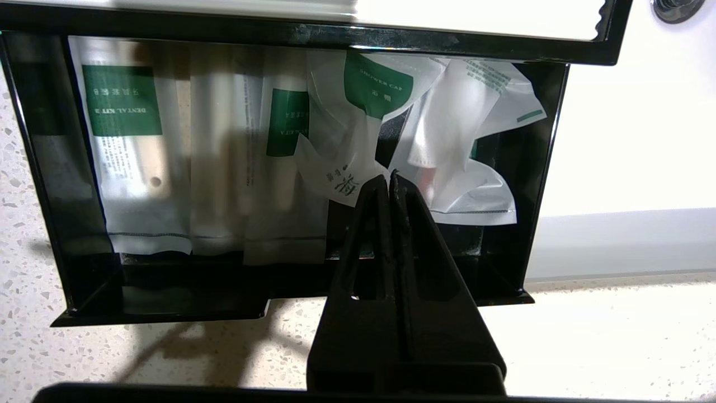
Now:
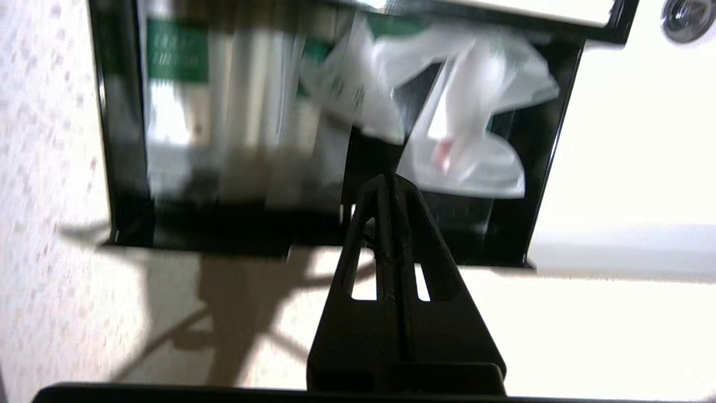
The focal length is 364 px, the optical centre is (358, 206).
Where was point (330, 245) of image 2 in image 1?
[313, 296]
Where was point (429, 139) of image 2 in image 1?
[410, 166]
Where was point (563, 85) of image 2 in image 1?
[550, 103]
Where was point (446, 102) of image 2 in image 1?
[424, 128]
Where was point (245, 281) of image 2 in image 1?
[229, 326]
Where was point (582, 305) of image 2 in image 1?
[584, 316]
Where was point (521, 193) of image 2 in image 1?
[513, 219]
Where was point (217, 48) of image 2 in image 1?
[168, 95]
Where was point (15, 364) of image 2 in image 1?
out of view
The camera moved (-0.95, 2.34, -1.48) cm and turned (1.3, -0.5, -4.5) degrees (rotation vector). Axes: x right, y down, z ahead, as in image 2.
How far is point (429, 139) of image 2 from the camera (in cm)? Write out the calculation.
Match in image 1: (410, 166)
Lens distortion: small
With the camera's turn undone = (410, 166) rotated by (-1.3, 0.5, 4.5) degrees = (416, 179)
Parallax in y = 179 - 139 = 40 px
Pixels from centre = 179 - 206 = -27 px
Depth = (focal length · move down - pixels from centre · move ahead) / parallax = (364 · 2.34 - (-27) · (-1.48)) / 40 = (851.76 - 39.96) / 40 = 811.8 / 40 = 20.3 cm
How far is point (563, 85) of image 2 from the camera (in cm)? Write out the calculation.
Match in image 1: (550, 103)
Lens distortion: small
With the camera's turn undone = (550, 103) rotated by (-1.3, 0.5, 4.5) degrees = (560, 127)
Parallax in y = 127 - 85 = 42 px
Pixels from centre = 127 - 206 = -79 px
Depth = (focal length · move down - pixels from centre · move ahead) / parallax = (364 · 2.34 - (-79) · (-1.48)) / 42 = (851.76 - 116.92) / 42 = 734.84 / 42 = 17.5 cm
